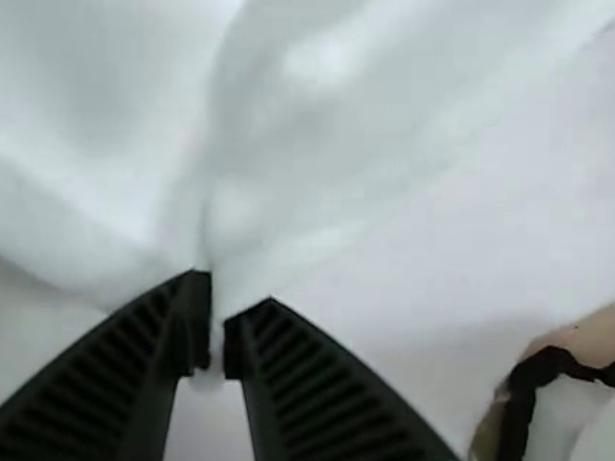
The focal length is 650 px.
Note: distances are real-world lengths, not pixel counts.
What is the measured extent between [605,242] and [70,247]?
0.139 meters

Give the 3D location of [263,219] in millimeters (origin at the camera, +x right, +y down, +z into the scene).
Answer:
(-10, -2, 141)

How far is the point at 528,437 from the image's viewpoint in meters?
0.218

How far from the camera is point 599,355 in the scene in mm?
214

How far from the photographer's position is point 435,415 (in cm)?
20.9

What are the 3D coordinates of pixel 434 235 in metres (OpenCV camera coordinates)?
(0.032, 0.001, 0.168)

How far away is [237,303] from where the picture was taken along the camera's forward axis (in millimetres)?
132

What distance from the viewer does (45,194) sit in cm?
13.1

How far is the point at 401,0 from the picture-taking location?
13.2 centimetres

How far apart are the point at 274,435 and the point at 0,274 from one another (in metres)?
0.083

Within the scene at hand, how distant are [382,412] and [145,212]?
0.069 meters

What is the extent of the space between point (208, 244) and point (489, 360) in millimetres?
101

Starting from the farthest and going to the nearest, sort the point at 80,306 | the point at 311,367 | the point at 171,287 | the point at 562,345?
1. the point at 562,345
2. the point at 80,306
3. the point at 171,287
4. the point at 311,367

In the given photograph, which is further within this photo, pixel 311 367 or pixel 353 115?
pixel 353 115

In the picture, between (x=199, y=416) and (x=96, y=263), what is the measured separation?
0.210 ft

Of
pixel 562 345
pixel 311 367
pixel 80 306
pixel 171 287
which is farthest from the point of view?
pixel 562 345

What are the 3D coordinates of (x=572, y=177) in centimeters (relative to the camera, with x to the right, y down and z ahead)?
(6.5, -1.3, 17.0)

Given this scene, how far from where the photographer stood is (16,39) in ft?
0.387

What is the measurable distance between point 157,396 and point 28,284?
0.058 metres

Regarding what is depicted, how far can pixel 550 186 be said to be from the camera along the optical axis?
16.9 centimetres

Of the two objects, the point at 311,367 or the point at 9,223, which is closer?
the point at 311,367

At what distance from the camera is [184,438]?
0.611 ft

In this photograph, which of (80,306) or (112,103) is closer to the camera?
(112,103)
